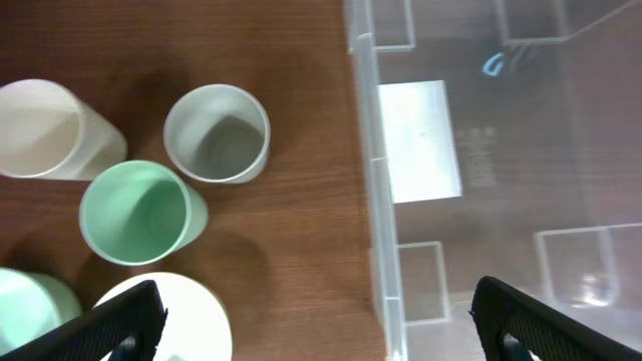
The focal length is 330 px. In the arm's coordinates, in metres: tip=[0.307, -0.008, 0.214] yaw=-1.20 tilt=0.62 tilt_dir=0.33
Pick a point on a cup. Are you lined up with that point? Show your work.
Cup: pixel (61, 143)
Going straight down, the gripper lands at: (313, 254)
Gap right in the picture: about -0.237 m
Gap up in the picture: about 0.100 m
Picture right, in the arm's axes = (cos(yaw), sin(yaw)) = (cos(-1.20), sin(-1.20)) = (0.362, -0.932)
Picture up, in the arm's axes = (-sin(yaw), cos(yaw)) = (0.932, 0.362)
Move = gap right * picture right + gap up * picture up = -0.237 * (0.362, -0.932) + 0.100 * (0.932, 0.362) = (0.007, 0.257) m
Goal = tip + move = (0.307, -0.008) + (0.007, 0.257) = (0.314, 0.249) m
Distance to move = sqrt(0.007^2 + 0.257^2) = 0.257 m
Lined up (within 0.02 m)? 0.257 >= 0.02, so no
